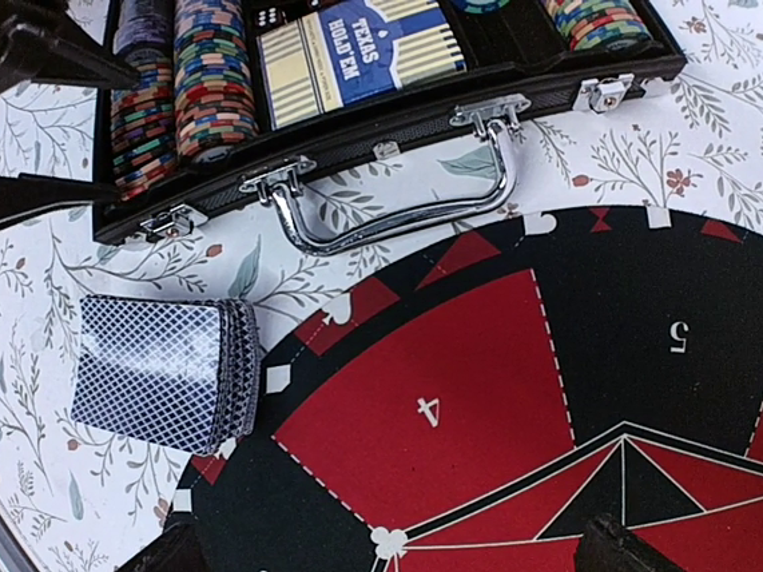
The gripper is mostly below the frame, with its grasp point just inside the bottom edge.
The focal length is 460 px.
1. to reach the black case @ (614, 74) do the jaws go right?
yes
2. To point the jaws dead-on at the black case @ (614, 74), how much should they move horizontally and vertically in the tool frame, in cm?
right 9.7 cm; up 11.4 cm
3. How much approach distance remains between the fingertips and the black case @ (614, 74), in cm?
12.6 cm
